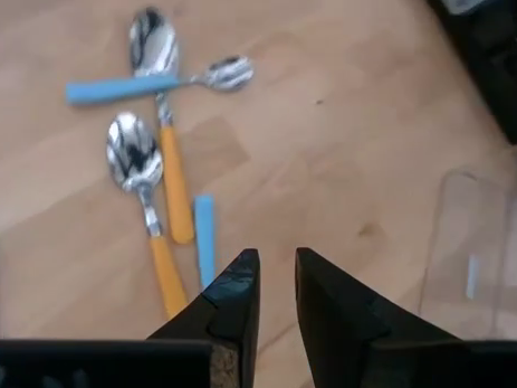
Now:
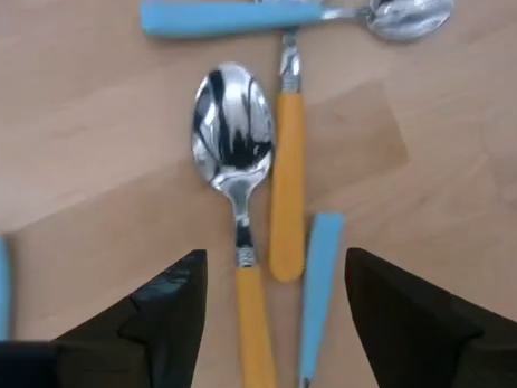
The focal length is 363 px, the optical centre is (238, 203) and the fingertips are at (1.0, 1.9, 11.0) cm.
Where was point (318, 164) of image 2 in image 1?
[191, 168]
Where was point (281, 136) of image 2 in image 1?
[165, 154]
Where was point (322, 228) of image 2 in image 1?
[200, 206]
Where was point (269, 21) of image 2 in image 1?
[146, 88]
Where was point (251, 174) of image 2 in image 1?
[149, 178]
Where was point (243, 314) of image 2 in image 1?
[159, 268]
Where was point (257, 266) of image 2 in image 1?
[163, 235]
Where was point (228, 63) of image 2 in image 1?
[123, 112]
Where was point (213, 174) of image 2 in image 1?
[124, 179]
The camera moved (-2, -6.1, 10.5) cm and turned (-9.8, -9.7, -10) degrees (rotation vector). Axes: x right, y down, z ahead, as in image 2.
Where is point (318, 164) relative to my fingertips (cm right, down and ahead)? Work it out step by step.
Same point in image 1: (191, 168)
Lens distortion: small
With the camera's turn undone = (191, 168) rotated by (9.8, 9.7, 10) degrees = (265, 102)
Parallax in y = 102 - 164 = -62 px
Pixels from centre = 102 - 203 = -101 px
Depth = (focal length * move down - pixels from centre * move ahead) / parallax = (363 * (-6.1) - (-101) * 10.5) / (-62) = (-2214.3 - (-1060.5)) / (-62) = -1153.8 / (-62) = 18.6 cm
Right of the camera = (x - centre x) * depth / focal length = (318 - 238) * 18.6 / 363 = 4.1 cm
Down from the camera = (y - centre y) * depth / focal length = (164 - 203) * 18.6 / 363 = -2.0 cm
Offset = (right, down, depth) - fingertips = (4.1, -2.0, 18.6) - (1.0, 1.9, 11.0) = (3.1, -3.9, 7.6) cm
Between the fingers? no
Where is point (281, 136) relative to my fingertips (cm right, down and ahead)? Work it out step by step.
Same point in image 1: (165, 154)
Lens distortion: small
With the camera's turn undone = (165, 154) rotated by (9.8, 9.7, 10) degrees = (241, 83)
Parallax in y = 83 - 136 = -53 px
Pixels from centre = 83 - 203 = -120 px
Depth = (focal length * move down - pixels from centre * move ahead) / parallax = (363 * (-6.1) - (-120) * 10.5) / (-53) = (-2214.3 - (-1260)) / (-53) = -954.3 / (-53) = 18.0 cm
Right of the camera = (x - centre x) * depth / focal length = (281 - 238) * 18.0 / 363 = 2.1 cm
Down from the camera = (y - centre y) * depth / focal length = (136 - 203) * 18.0 / 363 = -3.3 cm
Offset = (right, down, depth) - fingertips = (2.1, -3.3, 18.0) - (1.0, 1.9, 11.0) = (1.1, -5.2, 7.0) cm
Between the fingers? no
